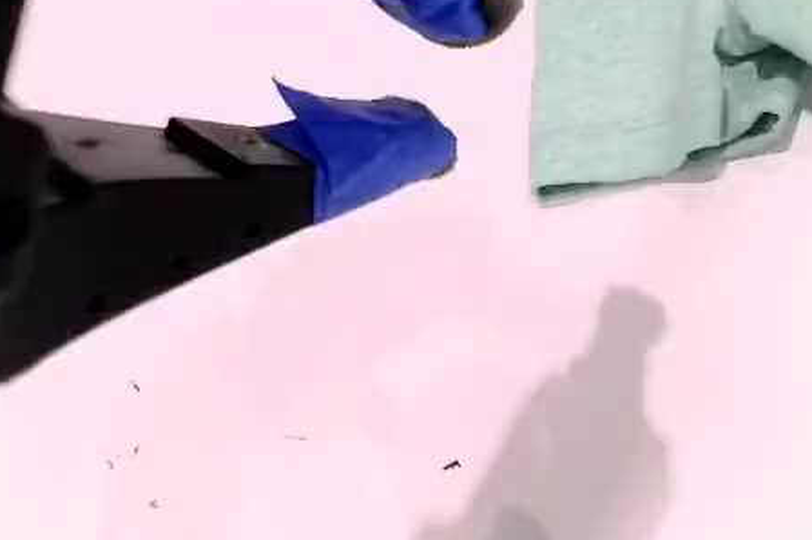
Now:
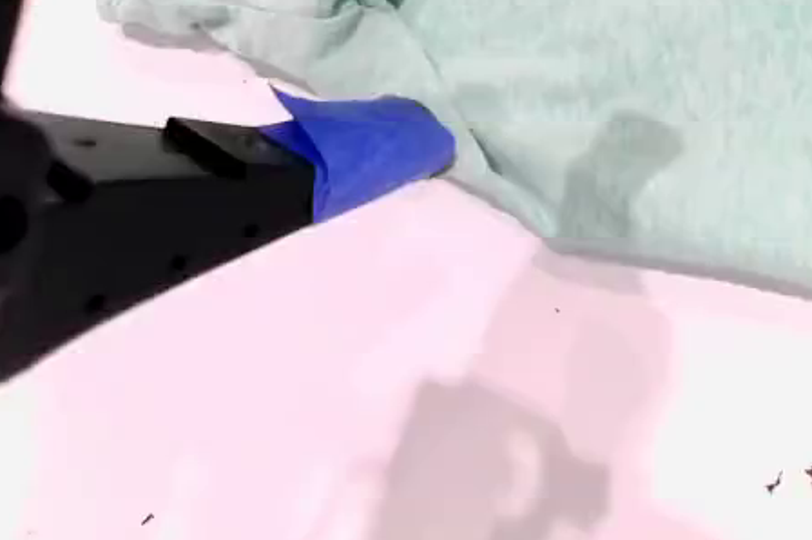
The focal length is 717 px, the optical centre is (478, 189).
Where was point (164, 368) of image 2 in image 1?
[384, 297]
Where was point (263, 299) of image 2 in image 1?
[556, 252]
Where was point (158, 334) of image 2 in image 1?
[382, 256]
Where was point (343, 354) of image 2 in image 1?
[676, 346]
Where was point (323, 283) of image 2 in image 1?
[659, 253]
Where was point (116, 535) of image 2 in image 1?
[281, 465]
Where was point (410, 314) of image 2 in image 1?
[804, 323]
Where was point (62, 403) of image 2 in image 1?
[229, 300]
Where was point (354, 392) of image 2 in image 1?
[687, 396]
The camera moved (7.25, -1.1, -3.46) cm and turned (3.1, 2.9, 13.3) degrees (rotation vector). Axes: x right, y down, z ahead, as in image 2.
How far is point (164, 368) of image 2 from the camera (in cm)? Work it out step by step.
In image 1: (384, 297)
Lens distortion: small
Without the rotation = (384, 297) rotated by (-3.1, -2.9, -13.3) degrees = (378, 361)
Parallax in x = 378 - 164 = 214 px
Pixels from centre = 378 - 478 = -100 px
Depth = (focal length · move right - pixels from centre · move ahead) / parallax = (717 · 7.25 - (-100) · (-3.46)) / 214 = (5198.25 - 346) / 214 = 4852.25 / 214 = 22.7 cm
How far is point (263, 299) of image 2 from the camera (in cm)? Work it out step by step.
In image 1: (556, 252)
Lens distortion: small
Without the rotation = (556, 252) rotated by (-3.1, -2.9, -13.3) degrees = (537, 275)
Parallax in x = 537 - 263 = 274 px
Pixels from centre = 537 - 478 = 59 px
Depth = (focal length · move right - pixels from centre · move ahead) / parallax = (717 · 7.25 - 59 · (-3.46)) / 274 = (5198.25 - (-204.14)) / 274 = 5402.39 / 274 = 19.7 cm
